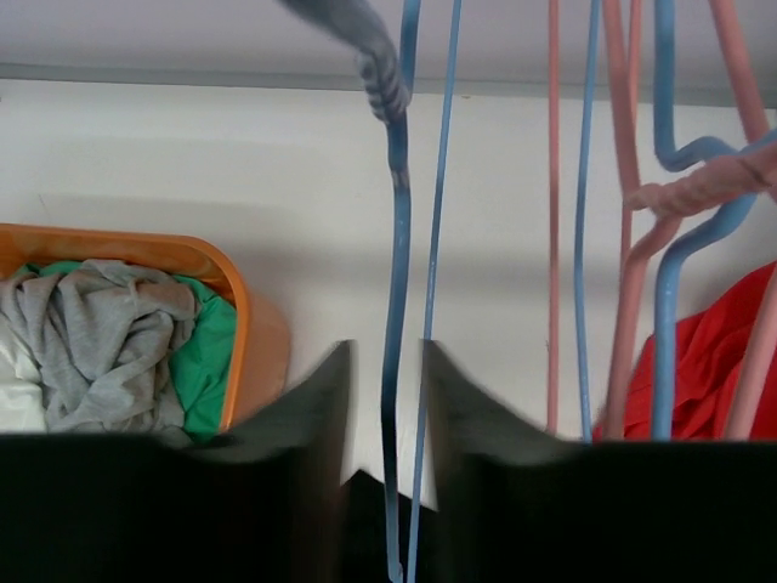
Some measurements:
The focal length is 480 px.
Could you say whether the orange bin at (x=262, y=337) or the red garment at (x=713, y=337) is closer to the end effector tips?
The orange bin is nearer.
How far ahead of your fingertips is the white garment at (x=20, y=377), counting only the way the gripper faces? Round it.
12 cm along the approach axis.
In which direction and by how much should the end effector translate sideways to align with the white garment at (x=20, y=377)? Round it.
That's 32 cm to the left.
